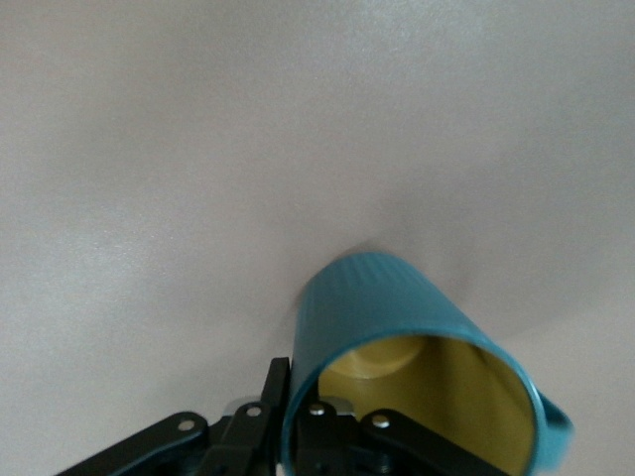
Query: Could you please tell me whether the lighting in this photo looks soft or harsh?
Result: Soft and rather dim
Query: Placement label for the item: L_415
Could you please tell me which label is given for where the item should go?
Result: L_415
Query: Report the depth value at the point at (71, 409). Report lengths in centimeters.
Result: 23.4
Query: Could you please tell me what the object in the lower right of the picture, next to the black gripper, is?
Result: It is a blue cup with a yellow inside, lying on its side.
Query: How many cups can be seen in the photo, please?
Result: One cup
